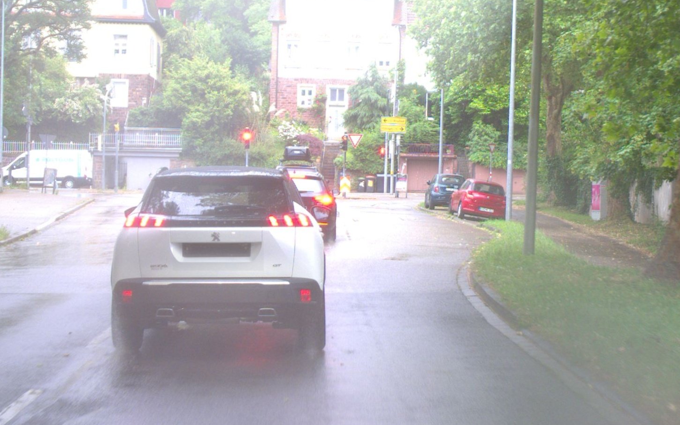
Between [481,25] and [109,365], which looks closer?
[109,365]

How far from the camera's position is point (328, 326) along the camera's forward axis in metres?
12.4

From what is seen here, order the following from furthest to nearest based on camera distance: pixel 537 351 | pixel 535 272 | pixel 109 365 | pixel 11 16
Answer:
pixel 11 16 → pixel 535 272 → pixel 537 351 → pixel 109 365

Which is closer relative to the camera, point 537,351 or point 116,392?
point 116,392

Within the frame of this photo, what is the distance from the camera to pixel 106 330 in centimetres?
1234

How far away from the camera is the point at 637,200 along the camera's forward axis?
56.4 m

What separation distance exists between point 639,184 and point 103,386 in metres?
37.8

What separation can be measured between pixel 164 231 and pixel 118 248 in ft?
1.77

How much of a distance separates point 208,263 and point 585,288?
6632 mm

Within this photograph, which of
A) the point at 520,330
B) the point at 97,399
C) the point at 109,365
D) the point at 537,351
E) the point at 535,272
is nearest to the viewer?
the point at 97,399

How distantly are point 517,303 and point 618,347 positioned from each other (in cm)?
430

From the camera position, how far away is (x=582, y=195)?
71.5 meters

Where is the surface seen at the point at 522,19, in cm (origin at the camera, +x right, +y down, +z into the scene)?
(585, -615, 5158)

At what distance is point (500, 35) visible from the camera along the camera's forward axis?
51591mm

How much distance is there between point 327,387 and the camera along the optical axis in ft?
41.0

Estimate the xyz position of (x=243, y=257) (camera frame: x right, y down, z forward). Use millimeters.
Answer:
(-743, 346, 12380)

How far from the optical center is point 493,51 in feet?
171

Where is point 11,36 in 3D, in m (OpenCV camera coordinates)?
(-15.42, -8.19, 75.55)

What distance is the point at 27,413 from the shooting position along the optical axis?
392 inches

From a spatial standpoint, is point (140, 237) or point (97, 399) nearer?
point (97, 399)

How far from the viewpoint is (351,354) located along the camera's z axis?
494 inches

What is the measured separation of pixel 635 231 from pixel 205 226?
142 feet

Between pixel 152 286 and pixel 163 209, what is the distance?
0.60 meters
